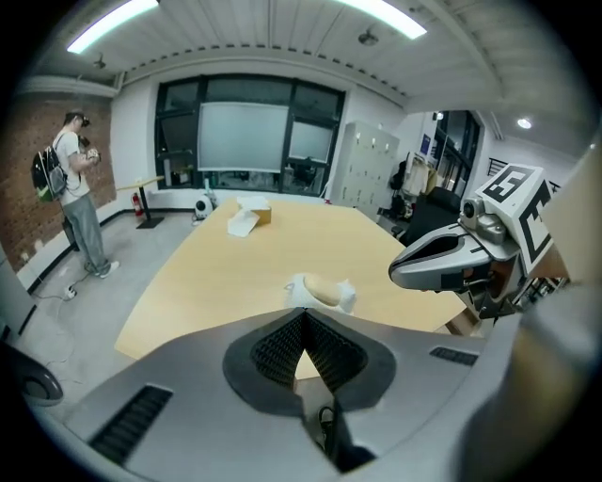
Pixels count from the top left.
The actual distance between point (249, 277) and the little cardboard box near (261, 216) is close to 12.1 inches.
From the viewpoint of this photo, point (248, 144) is 83.9 inches away.
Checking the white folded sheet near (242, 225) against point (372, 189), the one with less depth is the white folded sheet near (242, 225).
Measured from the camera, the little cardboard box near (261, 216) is 22.7 inches away.
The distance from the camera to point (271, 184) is 103.7 inches.
